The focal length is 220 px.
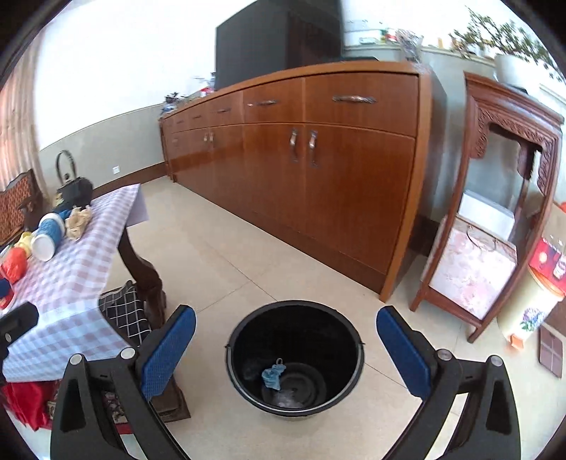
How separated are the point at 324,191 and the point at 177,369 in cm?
75.9

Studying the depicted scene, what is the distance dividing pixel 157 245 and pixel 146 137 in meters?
1.926

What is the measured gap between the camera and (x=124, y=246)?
546 millimetres

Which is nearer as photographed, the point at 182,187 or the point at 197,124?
the point at 197,124

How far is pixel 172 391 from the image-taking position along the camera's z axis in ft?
1.185

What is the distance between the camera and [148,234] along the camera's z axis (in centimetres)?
119.4

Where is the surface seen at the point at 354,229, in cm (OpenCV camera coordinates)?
(23.6, -5.0, 71.1)

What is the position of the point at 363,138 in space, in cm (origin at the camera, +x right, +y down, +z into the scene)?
(22.4, -30.1, 54.2)

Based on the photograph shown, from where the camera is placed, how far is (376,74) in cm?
41.2

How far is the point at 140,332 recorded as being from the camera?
0.486 m

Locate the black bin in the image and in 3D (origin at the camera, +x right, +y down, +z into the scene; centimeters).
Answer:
(295, 357), at (2.8, 30.9, 53.3)

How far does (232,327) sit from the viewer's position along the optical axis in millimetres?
661

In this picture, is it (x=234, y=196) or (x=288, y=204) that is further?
(x=234, y=196)

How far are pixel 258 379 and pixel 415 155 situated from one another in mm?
698

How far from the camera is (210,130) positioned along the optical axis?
1.128m

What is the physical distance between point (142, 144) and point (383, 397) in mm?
3087

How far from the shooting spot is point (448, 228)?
477mm

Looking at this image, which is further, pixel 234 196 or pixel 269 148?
pixel 234 196
